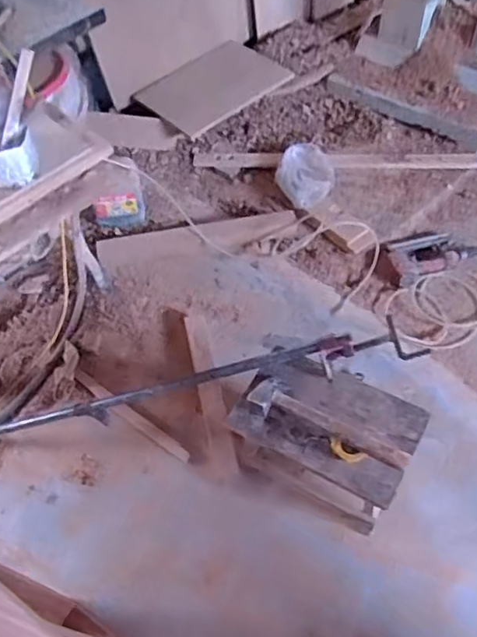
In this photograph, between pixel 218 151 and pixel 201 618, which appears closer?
pixel 201 618

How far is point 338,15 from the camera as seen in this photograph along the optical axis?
95.95 inches

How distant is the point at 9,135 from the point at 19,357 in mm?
770

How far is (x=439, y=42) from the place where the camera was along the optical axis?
2150mm

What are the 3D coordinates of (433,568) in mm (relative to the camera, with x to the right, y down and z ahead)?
(444, 575, 1248)

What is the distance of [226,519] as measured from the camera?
1.310 m

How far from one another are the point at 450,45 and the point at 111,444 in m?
1.828

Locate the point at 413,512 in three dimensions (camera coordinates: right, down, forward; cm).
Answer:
(41.8, 47.0, 131.9)

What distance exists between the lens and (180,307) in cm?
171.7

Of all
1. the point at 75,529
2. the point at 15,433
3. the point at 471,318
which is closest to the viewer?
the point at 75,529

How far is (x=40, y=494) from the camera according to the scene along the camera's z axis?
137.0cm

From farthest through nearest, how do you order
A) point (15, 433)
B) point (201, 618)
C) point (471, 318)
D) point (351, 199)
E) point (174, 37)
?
point (174, 37)
point (351, 199)
point (471, 318)
point (15, 433)
point (201, 618)

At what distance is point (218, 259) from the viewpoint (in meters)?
1.782

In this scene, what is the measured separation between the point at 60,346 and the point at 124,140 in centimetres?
92.0

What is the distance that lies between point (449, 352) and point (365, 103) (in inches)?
40.99

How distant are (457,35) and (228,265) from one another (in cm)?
118.8

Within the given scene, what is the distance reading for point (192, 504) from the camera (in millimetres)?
1324

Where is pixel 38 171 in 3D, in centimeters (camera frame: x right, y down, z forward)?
(-35.5, -25.3, 100.6)

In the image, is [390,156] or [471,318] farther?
[390,156]

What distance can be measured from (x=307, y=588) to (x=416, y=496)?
0.345 m

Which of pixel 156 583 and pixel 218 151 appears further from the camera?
pixel 218 151

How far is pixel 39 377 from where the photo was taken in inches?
60.93

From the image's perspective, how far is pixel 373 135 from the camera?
6.961 ft
